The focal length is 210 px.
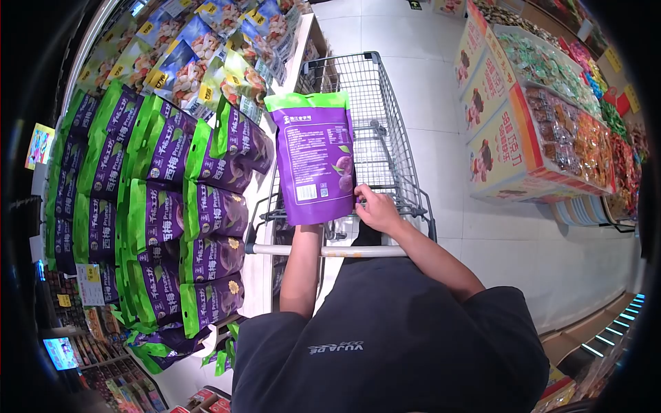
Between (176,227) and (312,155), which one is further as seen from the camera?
(176,227)

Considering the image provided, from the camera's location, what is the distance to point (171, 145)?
1.496 ft

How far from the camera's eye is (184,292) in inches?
18.39

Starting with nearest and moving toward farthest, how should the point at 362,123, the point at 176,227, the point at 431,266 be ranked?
the point at 431,266, the point at 176,227, the point at 362,123

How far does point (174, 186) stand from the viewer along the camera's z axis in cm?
50.0

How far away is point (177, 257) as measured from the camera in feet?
1.699

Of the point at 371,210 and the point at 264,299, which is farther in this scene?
the point at 264,299

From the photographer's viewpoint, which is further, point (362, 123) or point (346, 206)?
point (362, 123)

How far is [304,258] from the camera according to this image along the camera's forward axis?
1.511ft

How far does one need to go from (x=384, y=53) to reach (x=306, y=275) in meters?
1.975

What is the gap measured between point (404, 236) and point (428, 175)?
3.868 ft

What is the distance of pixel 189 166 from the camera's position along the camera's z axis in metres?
0.505

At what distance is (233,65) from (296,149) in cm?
44.1

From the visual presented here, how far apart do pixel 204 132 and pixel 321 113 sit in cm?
38.8

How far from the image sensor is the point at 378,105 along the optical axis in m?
0.991

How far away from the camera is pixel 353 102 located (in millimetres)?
1015

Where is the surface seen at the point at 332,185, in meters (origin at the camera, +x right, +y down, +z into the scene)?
(0.001, -0.052, 0.433)

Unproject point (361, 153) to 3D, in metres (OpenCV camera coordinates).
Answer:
(0.139, -0.276, 1.008)

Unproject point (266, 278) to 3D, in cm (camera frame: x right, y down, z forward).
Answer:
(-23.4, 24.3, 69.6)

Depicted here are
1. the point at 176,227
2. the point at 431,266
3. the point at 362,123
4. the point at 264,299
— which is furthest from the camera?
the point at 362,123

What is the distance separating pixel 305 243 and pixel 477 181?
1.239m

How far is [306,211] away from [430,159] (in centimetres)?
132.3

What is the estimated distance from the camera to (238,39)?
55.4 centimetres
